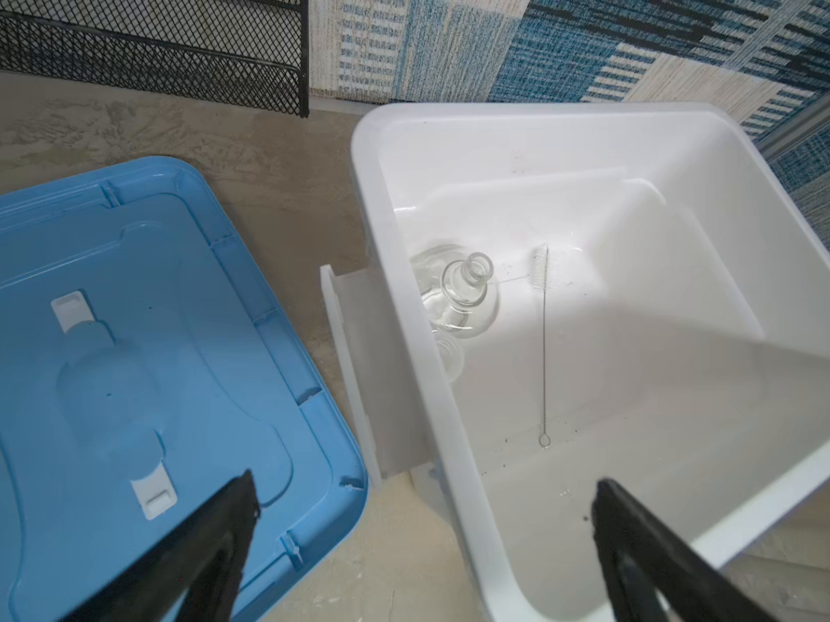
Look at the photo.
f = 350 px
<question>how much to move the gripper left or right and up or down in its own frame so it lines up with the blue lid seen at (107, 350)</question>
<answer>Left: 226 mm and down: 56 mm</answer>
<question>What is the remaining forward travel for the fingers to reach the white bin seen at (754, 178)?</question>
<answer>About 221 mm</answer>
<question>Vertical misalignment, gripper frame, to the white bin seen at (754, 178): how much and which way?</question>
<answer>Up: 45 mm</answer>
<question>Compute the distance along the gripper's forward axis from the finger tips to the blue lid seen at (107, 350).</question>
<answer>About 151 mm</answer>
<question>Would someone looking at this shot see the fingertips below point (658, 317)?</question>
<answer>Yes</answer>
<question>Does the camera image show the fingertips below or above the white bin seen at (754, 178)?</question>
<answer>Below</answer>
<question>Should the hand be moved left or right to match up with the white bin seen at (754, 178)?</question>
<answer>Right</answer>
